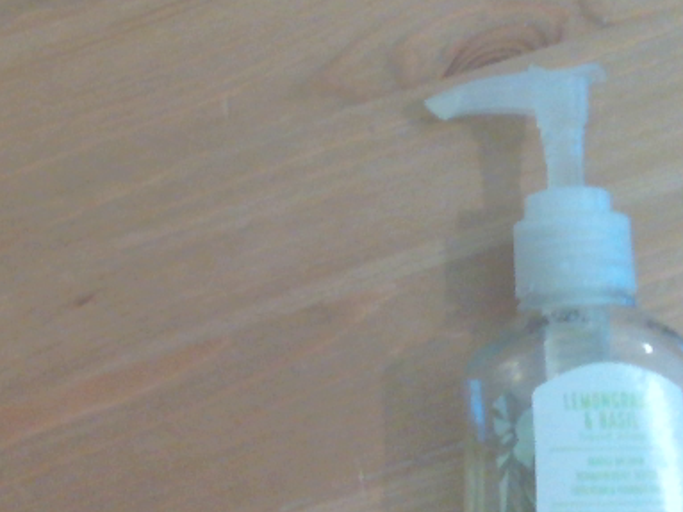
How far do you reckon the sanitizer at <589, 441> is from point <464, 184>?
7.8 centimeters

How much is the distance from point <205, 56> to point <54, 411>?
10.0 centimeters

What's the camera's distance to point <186, 145>?
28.0 centimeters

i need the depth for the sanitizer at <589, 441>
23.6 centimeters

